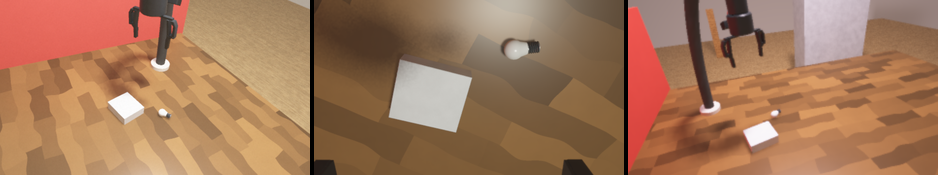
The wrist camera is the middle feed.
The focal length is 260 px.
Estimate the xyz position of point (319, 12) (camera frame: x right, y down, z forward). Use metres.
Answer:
(-0.203, -0.101, 0.353)

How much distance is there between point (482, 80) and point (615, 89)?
0.21m

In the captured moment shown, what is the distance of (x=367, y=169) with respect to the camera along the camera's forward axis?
1.458ft

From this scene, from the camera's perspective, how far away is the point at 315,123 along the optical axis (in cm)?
41.0

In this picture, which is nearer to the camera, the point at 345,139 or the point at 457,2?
the point at 457,2

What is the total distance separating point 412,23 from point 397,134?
0.18m

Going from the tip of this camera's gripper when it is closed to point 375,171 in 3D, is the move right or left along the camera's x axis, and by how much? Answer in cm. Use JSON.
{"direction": "left", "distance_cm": 15.0}

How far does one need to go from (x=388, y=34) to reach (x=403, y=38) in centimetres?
2.0

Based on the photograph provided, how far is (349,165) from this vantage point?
44.0cm

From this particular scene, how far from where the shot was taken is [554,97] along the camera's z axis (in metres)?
0.41

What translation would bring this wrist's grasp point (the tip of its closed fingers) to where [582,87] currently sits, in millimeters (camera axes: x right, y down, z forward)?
(184, -38, 288)

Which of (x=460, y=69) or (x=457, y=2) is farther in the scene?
(x=460, y=69)

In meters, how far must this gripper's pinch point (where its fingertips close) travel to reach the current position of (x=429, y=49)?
0.28

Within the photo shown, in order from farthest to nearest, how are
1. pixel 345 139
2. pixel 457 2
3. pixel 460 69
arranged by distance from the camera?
pixel 345 139, pixel 460 69, pixel 457 2

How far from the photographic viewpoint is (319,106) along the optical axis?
40.1 centimetres

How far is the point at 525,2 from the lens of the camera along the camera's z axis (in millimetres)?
358

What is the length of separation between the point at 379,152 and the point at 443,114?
144mm

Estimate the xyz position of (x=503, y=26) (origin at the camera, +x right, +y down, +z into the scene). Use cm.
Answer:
(4.9, -8.6, 36.8)

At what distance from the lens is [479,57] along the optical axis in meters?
0.38

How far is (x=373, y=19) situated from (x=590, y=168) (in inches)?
16.93

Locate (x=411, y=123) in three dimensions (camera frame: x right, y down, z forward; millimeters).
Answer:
(-92, 57, 416)

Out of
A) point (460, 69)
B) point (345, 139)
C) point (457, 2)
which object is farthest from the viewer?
point (345, 139)

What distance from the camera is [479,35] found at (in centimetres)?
37.1

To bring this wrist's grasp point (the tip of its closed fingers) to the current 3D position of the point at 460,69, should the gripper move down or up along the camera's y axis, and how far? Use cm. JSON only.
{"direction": "up", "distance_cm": 6.4}

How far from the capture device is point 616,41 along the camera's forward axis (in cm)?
38.2

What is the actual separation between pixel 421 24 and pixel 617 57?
292 mm
